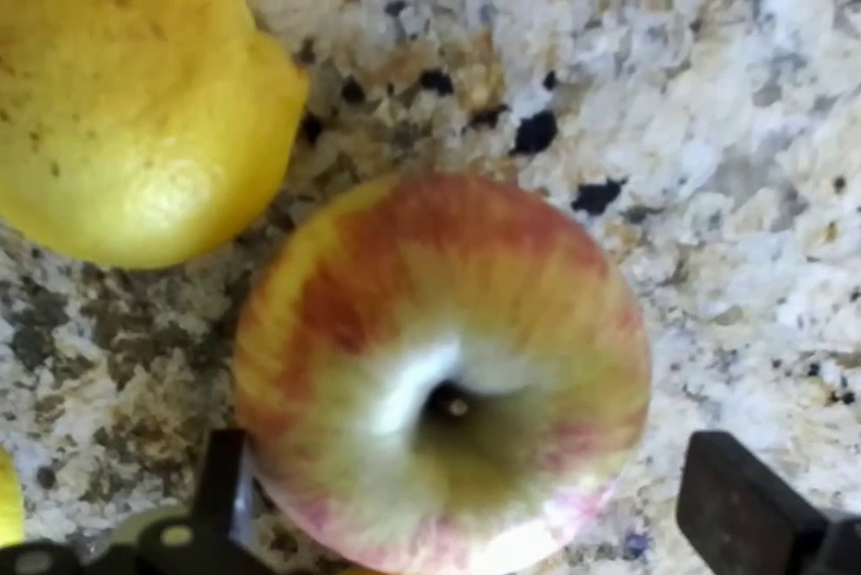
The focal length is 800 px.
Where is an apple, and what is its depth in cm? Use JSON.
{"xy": [444, 347], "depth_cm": 13.5}
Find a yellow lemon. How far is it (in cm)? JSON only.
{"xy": [124, 102], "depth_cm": 13.0}
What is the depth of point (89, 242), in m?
0.15
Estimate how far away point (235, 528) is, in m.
0.13
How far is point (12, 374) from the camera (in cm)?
20.6
